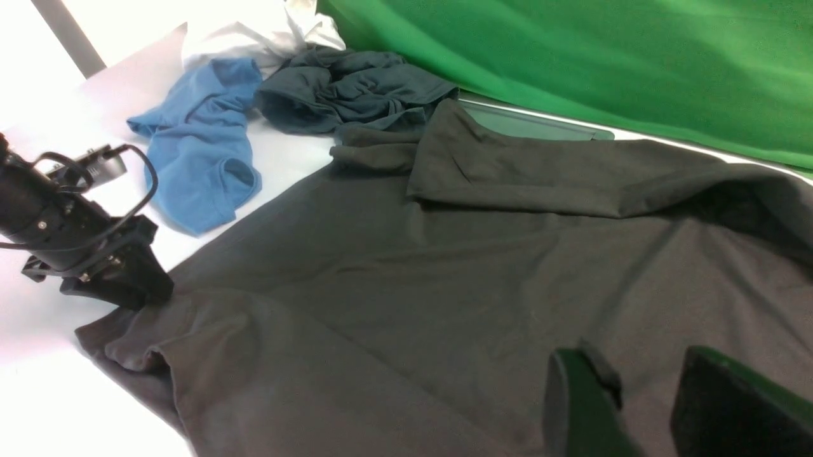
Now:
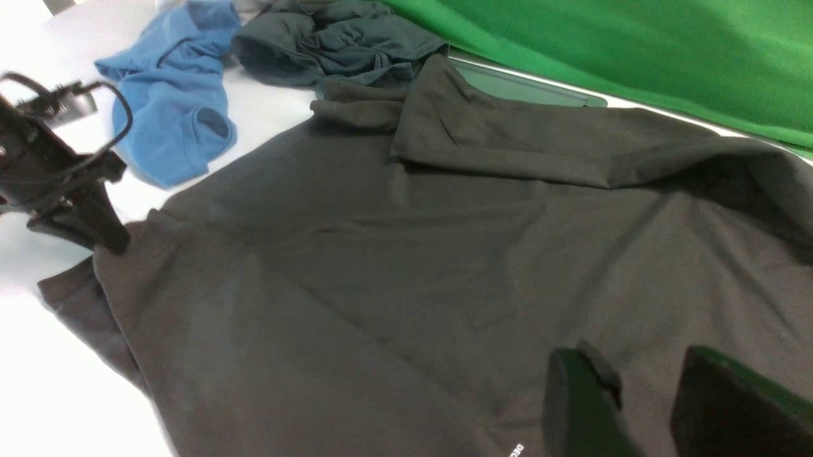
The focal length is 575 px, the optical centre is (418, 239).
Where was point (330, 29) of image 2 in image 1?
[346, 80]
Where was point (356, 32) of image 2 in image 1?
[370, 81]
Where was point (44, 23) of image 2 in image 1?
[78, 86]
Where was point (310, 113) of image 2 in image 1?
[329, 158]
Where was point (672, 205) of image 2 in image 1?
[682, 231]
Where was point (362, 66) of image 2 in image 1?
[378, 113]
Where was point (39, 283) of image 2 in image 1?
[76, 331]
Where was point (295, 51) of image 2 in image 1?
[313, 102]
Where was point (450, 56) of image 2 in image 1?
[460, 98]
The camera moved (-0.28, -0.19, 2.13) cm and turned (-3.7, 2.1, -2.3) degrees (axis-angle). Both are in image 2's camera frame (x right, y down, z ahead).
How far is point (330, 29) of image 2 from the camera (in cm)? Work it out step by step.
Match in image 1: (346, 80)
Lens distortion: small
Without the rotation = (346, 80) rotated by (3.7, -2.1, 2.3) degrees = (330, 35)
Parallax in y = 35 - 29 = 6 px, too small to triangulate
Estimated depth ≈ 69.8 cm
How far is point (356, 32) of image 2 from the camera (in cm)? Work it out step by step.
Match in image 1: (370, 81)
Lens distortion: small
Without the rotation = (370, 81) rotated by (3.7, -2.1, 2.3) degrees = (355, 37)
Parallax in y = 37 - 32 = 5 px, too small to triangulate
Estimated depth ≈ 68.4 cm
